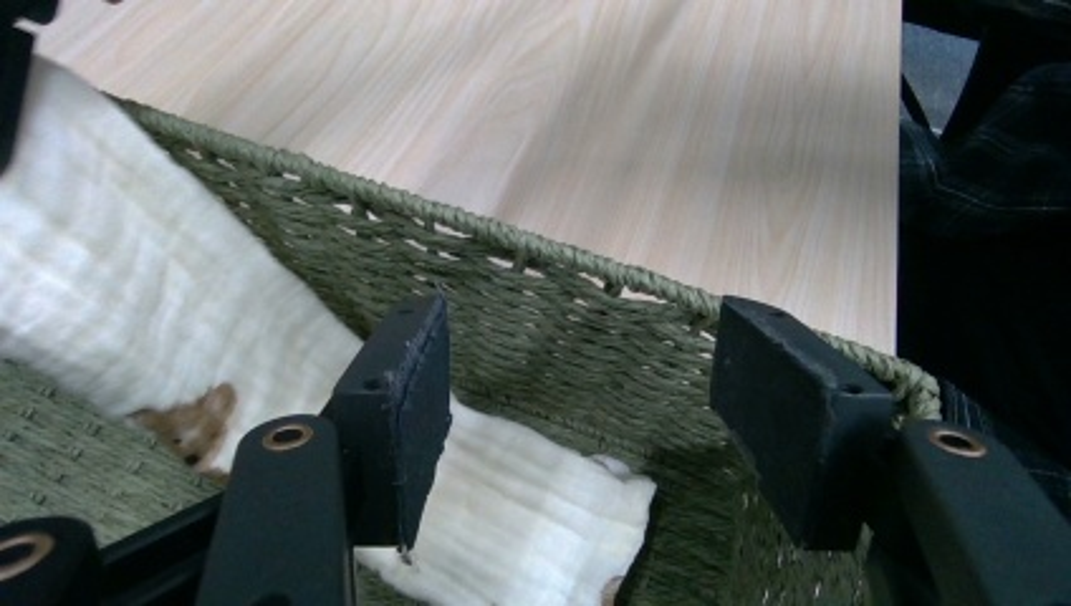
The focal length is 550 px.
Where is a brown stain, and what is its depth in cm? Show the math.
Location: (188, 425)
Edge pixels: (173, 451), (228, 385)
Span in pixels = √((228 - 173)² + (451 - 385)²) = 86 px
Real span ≈ 2.7 cm
Distance from the camera = focal length × real span / span in pixels = 550 × 2.7 / 86 = 17.3 cm
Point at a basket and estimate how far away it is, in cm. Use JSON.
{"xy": [584, 337], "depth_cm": 17.2}
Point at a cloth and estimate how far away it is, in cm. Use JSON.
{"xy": [99, 273], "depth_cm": 14.8}
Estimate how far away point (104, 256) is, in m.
0.149
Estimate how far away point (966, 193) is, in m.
0.416
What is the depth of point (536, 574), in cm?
19.4
